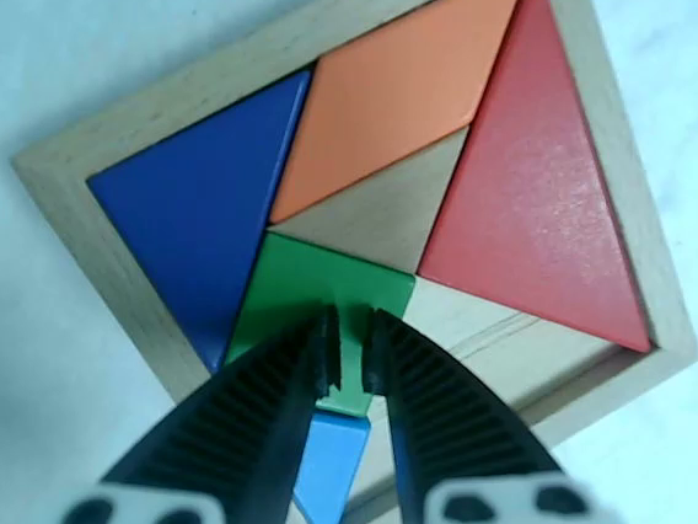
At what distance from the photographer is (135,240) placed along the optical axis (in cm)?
11.3

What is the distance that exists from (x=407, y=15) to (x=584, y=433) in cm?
12.2

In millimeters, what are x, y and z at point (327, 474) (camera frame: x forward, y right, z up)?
(133, -5, -50)

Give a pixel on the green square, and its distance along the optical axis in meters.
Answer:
(318, 288), 0.121 meters

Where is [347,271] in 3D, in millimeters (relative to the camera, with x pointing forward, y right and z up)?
(121, 0, -2)

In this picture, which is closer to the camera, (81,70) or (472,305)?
(81,70)

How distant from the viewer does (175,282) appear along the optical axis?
117 millimetres

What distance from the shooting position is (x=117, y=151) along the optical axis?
0.11 meters

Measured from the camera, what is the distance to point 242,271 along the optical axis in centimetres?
11.8

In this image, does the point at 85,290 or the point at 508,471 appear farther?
the point at 85,290

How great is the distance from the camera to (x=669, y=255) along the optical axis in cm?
13.8

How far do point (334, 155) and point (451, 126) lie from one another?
26 millimetres

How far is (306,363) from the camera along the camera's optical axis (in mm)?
107

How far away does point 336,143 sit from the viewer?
115 millimetres

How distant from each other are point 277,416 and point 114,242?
49mm

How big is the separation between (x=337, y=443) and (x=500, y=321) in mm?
51

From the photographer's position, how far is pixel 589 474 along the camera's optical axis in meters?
0.16

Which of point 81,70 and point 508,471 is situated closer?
point 508,471
